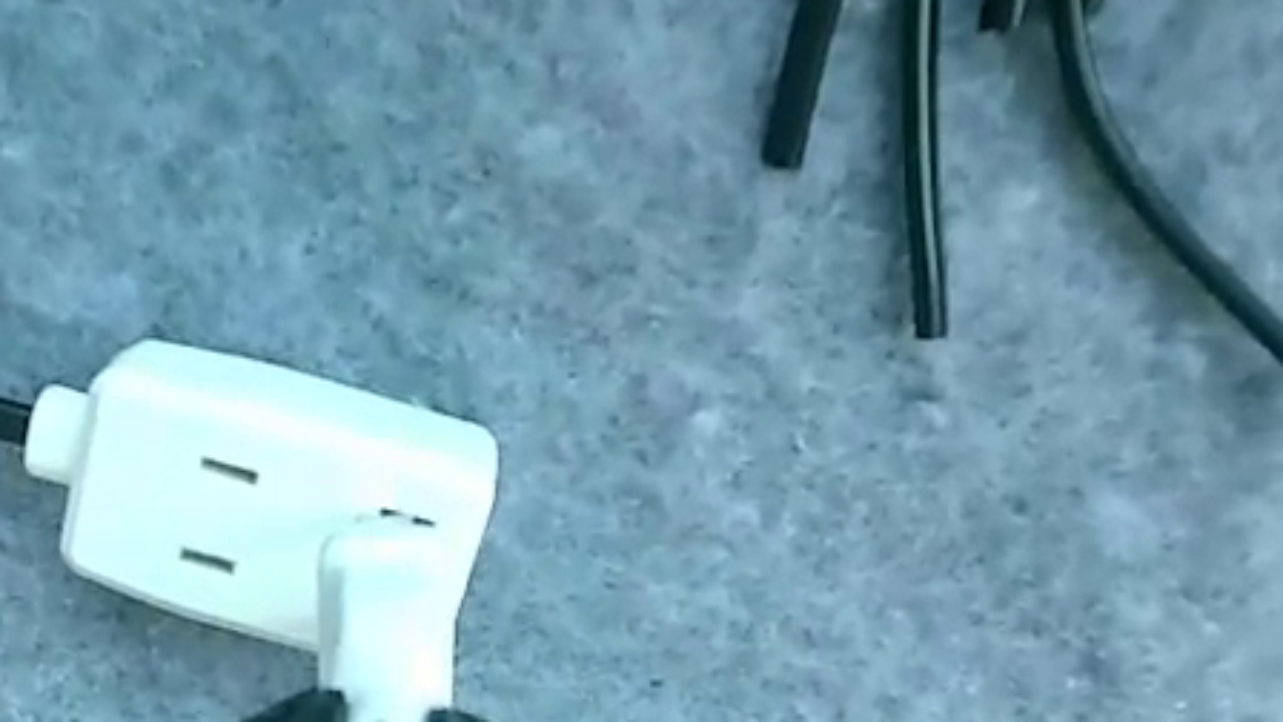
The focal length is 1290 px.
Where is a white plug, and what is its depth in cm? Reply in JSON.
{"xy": [210, 471], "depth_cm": 15.2}
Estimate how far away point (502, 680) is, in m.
0.178
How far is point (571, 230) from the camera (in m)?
0.158
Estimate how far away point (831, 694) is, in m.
0.176
